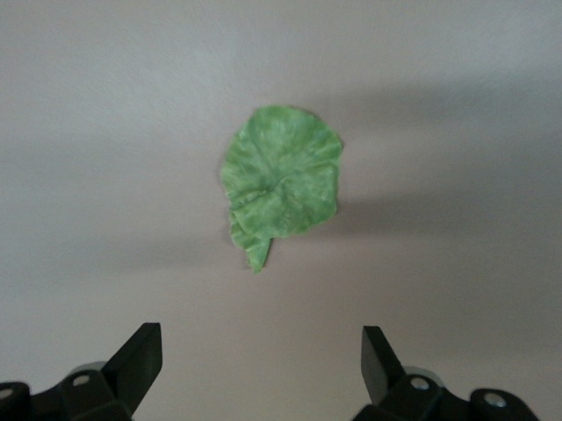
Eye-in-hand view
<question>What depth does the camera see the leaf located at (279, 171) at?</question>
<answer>It's 29.5 cm away.</answer>
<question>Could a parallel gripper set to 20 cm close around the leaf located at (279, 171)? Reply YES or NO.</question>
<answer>YES</answer>
